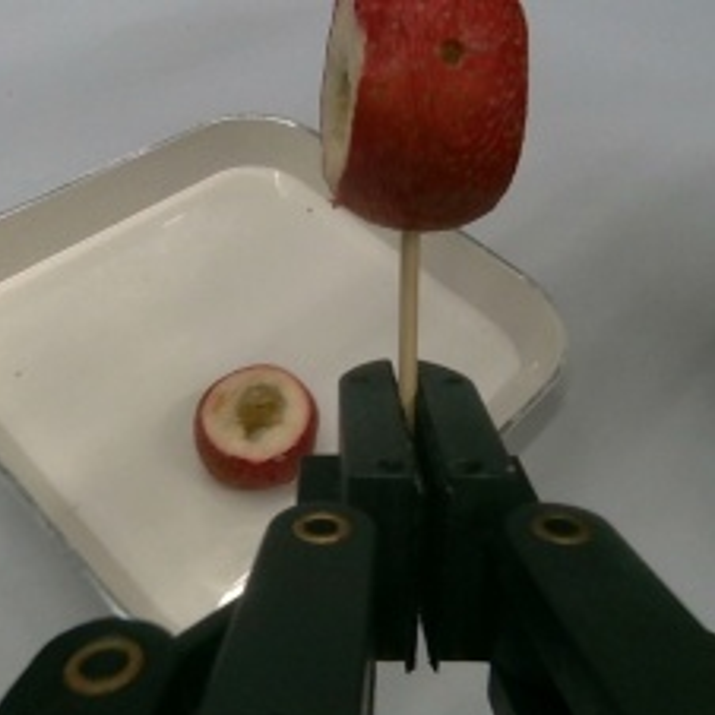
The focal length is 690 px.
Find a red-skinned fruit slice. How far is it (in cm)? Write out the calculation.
Position in the image: (257, 416)
Endpoints: (194, 427), (314, 427)
Span in pixels = 314 - 194 = 120 px
Physical span ~ 2.9 cm
Distance from the camera = focal length * physical span / span in pixels = 690 * 2.9 / 120 = 16.7 cm
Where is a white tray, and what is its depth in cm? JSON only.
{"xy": [181, 270], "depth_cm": 22.2}
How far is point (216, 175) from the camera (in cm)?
25.0
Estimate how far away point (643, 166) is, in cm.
28.8
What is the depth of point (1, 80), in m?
0.276
